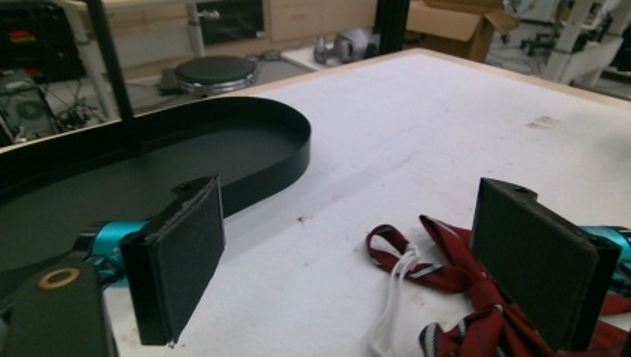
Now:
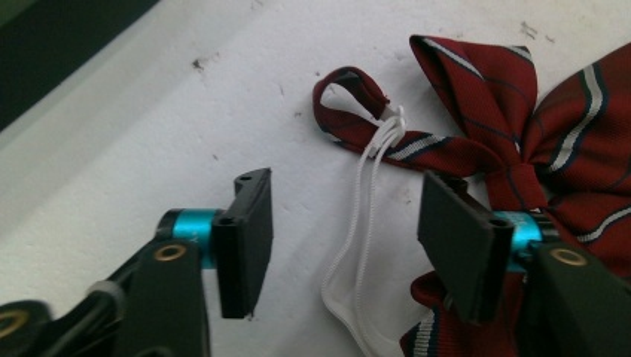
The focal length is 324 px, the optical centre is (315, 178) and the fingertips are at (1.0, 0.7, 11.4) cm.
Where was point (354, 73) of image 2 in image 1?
[389, 228]
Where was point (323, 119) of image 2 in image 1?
[371, 252]
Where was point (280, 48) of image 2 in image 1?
[347, 217]
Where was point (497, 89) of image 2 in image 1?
[470, 246]
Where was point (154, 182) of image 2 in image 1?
[268, 272]
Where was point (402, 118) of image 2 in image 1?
[416, 250]
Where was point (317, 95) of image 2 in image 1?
[368, 240]
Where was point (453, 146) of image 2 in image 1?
[446, 271]
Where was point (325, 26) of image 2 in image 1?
[372, 210]
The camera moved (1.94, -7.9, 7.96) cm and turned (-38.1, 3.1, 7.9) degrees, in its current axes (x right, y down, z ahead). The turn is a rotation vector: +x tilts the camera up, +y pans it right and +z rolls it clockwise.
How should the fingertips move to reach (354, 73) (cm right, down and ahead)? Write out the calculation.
Same point in image 1: (389, 228)
Lens distortion: small
Without the rotation = (389, 228) rotated by (38.1, -3.1, -7.9) degrees = (370, -14)
Parallax in y = -14 - 73 = -87 px
Pixels from centre = -14 - 178 = -192 px
Depth = (focal length · move down - pixels from centre · move ahead) / parallax = (324 · (-7.9) - (-192) · 7.96) / (-87) = (-2559.6 - (-1528.32)) / (-87) = -1031.28 / (-87) = 11.9 cm
Right of the camera = (x - centre x) · depth / focal length = (354 - 315) · 11.9 / 324 = 1.4 cm
Down from the camera = (y - centre y) · depth / focal length = (73 - 178) · 11.9 / 324 = -3.9 cm
From the fingertips = (right, down, depth) - fingertips = (1.4, -3.9, 11.9) - (1.0, 0.7, 11.4) = (0.4, -4.6, 0.5) cm
Between the fingers? no
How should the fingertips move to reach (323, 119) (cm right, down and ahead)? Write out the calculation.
Same point in image 1: (371, 252)
Lens distortion: small
Without the rotation = (371, 252) rotated by (38.1, -3.1, -7.9) degrees = (351, 18)
Parallax in y = 18 - 119 = -101 px
Pixels from centre = 18 - 178 = -160 px
Depth = (focal length · move down - pixels from centre · move ahead) / parallax = (324 · (-7.9) - (-160) · 7.96) / (-101) = (-2559.6 - (-1273.6)) / (-101) = -1286 / (-101) = 12.7 cm
Right of the camera = (x - centre x) · depth / focal length = (323 - 315) · 12.7 / 324 = 0.3 cm
Down from the camera = (y - centre y) · depth / focal length = (119 - 178) · 12.7 / 324 = -2.3 cm
From the fingertips = (right, down, depth) - fingertips = (0.3, -2.3, 12.7) - (1.0, 0.7, 11.4) = (-0.7, -3.0, 1.3) cm
Between the fingers? no
